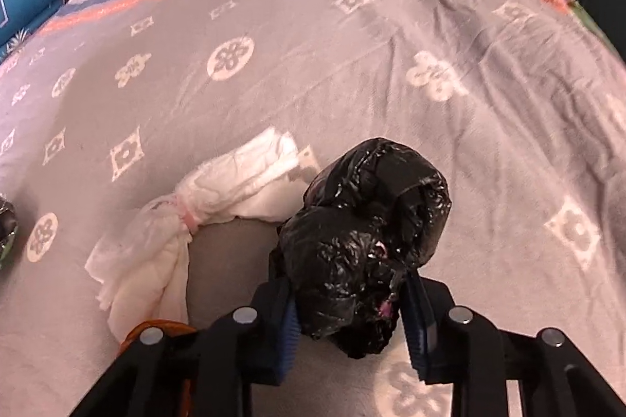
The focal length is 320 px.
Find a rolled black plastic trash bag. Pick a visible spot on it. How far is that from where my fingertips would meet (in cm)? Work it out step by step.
Where the fingertips would meet: at (356, 261), depth ≈ 12.9 cm
Rolled black plastic trash bag: at (365, 237), depth ≈ 10.0 cm
Ahead = object depth - fingertip depth = 10.0 - 12.9 = -2.9 cm
Right of the fingertips ≈ 0.3 cm
Down from the fingertips ≈ -1.7 cm
Total distance = sqrt(ahead^2 + right^2 + down^2) = sqrt((-2.9)^2 + 0.3^2 + (-1.7)^2) = 3.4 cm
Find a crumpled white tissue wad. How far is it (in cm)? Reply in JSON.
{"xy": [186, 231], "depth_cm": 14.1}
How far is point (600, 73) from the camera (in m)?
0.190
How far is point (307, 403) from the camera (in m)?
0.109
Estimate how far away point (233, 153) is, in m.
0.153
